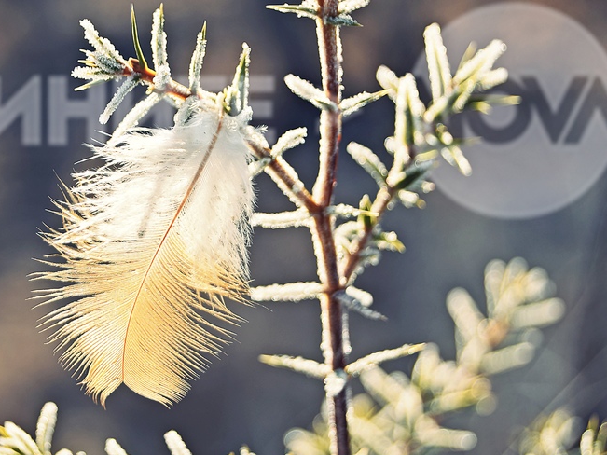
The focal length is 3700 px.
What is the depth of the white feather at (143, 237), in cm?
56.5
